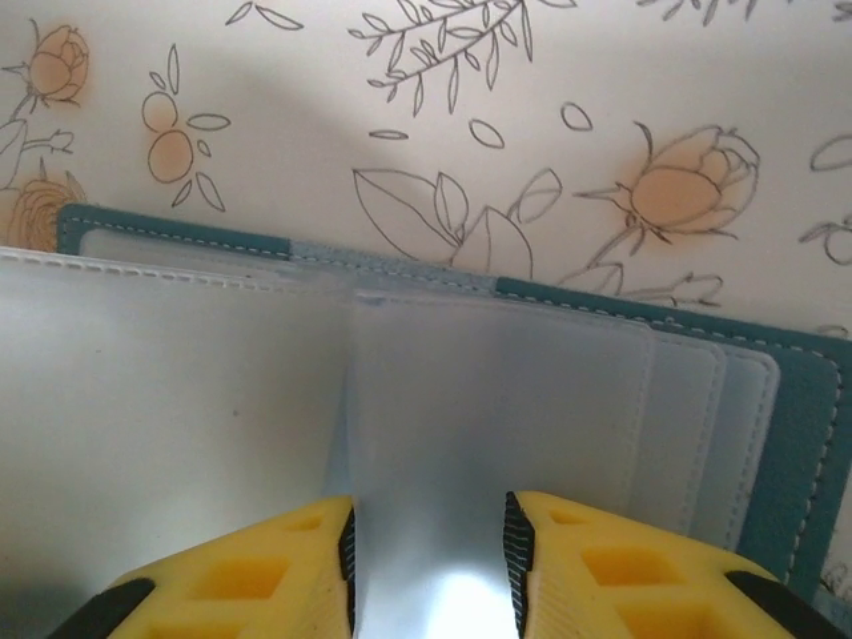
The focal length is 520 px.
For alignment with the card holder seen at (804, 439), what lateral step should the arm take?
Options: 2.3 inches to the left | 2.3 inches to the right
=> 2.3 inches to the right
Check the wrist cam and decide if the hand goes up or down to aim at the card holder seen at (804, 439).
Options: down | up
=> up
